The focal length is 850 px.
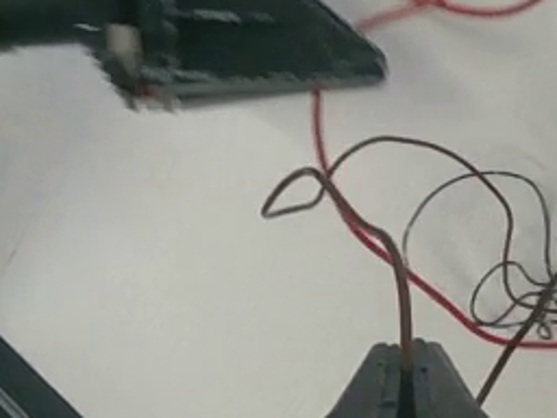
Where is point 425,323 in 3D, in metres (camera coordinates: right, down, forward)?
(0.070, 0.054, 0.396)

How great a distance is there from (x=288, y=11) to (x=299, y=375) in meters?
0.195

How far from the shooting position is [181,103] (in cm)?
31.8

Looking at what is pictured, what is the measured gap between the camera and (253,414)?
1.444ft

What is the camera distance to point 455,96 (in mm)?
404

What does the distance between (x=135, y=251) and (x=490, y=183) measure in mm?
209

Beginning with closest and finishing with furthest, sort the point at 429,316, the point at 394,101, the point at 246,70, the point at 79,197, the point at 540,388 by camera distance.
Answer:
1. the point at 246,70
2. the point at 540,388
3. the point at 429,316
4. the point at 394,101
5. the point at 79,197

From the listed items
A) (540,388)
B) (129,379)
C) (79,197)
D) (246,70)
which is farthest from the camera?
(79,197)

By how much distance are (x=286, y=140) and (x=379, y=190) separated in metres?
0.061

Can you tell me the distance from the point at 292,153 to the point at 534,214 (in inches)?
5.26

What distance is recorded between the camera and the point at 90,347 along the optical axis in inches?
19.79

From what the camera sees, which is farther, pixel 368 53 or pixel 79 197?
pixel 79 197

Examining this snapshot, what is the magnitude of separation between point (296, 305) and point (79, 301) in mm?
145

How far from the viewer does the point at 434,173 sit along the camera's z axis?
404 mm

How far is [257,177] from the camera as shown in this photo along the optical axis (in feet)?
1.500

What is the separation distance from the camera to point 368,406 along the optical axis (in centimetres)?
10.9

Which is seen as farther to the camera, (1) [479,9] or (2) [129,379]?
(2) [129,379]

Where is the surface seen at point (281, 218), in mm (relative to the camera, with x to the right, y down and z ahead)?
(3, 5, 446)

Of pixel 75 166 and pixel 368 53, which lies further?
pixel 75 166

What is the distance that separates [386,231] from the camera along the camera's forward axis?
414 mm

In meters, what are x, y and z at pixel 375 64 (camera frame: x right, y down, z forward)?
(0.036, -0.053, 0.313)

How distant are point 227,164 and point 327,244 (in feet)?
0.252

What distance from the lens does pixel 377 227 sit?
16.40 inches
